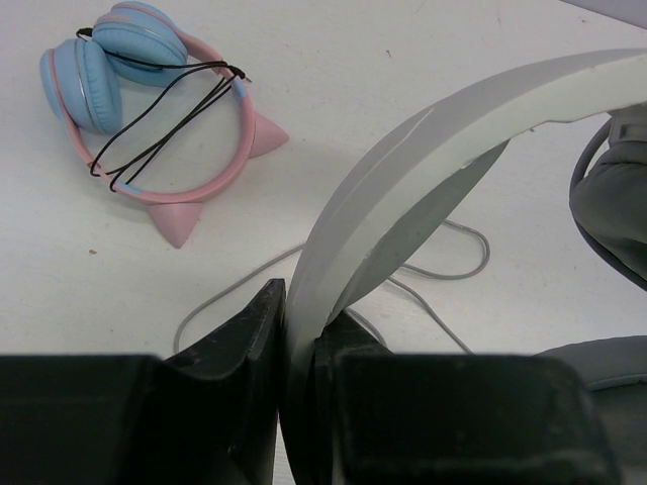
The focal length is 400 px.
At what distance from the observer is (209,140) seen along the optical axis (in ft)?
1.413

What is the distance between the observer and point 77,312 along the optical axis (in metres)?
0.376

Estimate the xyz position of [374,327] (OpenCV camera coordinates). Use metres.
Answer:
(0.062, 0.086, 0.418)

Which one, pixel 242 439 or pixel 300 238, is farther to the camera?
pixel 300 238

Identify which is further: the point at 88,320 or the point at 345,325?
the point at 88,320

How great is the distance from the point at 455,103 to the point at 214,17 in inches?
18.55

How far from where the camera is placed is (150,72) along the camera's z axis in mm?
401

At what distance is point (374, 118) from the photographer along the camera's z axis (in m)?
0.470

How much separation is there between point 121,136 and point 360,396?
45.5cm

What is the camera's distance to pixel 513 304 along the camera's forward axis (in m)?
0.448

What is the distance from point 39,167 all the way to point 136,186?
9.7cm

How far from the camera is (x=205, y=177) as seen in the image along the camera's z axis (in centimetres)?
42.2

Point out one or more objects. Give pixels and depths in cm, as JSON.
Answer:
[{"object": "desk", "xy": [403, 51], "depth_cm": 49.6}, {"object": "headphones", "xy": [454, 131], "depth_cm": 7.5}]

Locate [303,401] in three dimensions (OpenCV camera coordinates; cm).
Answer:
(-0.3, 3.8, 9.6)

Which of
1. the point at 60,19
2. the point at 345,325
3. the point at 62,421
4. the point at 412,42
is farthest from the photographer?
the point at 412,42

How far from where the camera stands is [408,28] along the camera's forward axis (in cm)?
50.4

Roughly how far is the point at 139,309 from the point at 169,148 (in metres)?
0.172

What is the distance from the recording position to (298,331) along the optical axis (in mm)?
92
